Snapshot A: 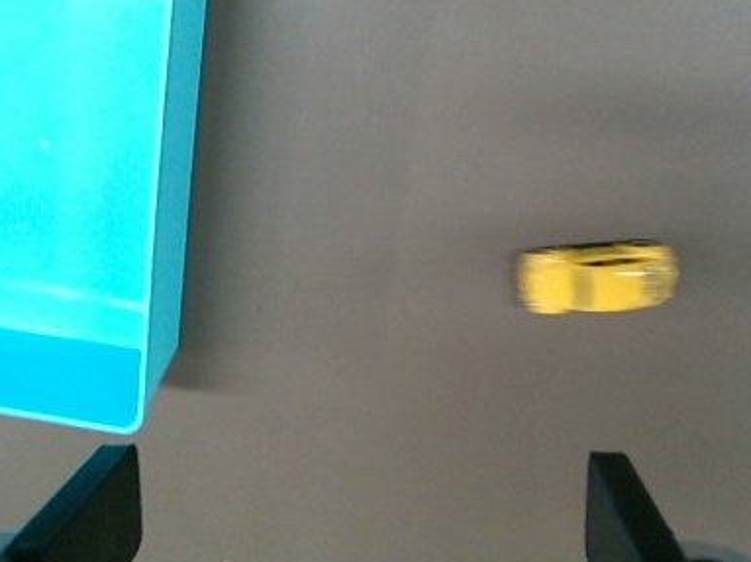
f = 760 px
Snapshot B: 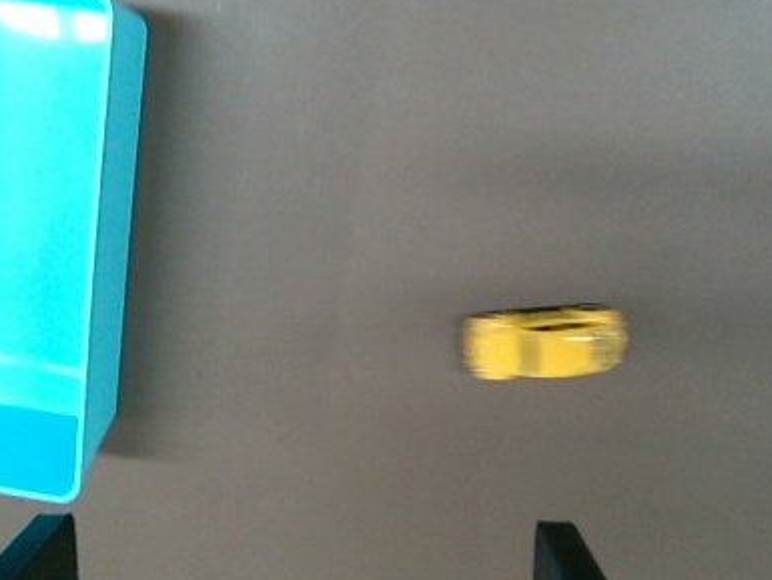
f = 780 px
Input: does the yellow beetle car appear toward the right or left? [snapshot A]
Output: right
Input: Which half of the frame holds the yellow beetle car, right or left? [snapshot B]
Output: right
